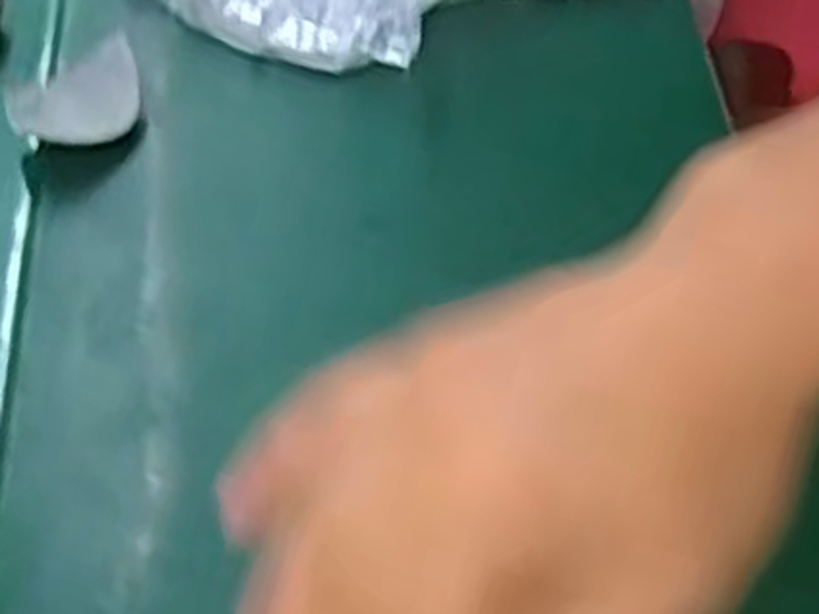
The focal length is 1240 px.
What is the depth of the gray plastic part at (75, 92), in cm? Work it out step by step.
Edges: (13, 132), (137, 64)
True size ~ 6.4 cm
Size in the image = sqrt((137 - 13)**2 + (132 - 64)**2) = 141 px
Depth = focal length * true size / size in the image = 1240 * 6.4 / 141 = 56.3 cm
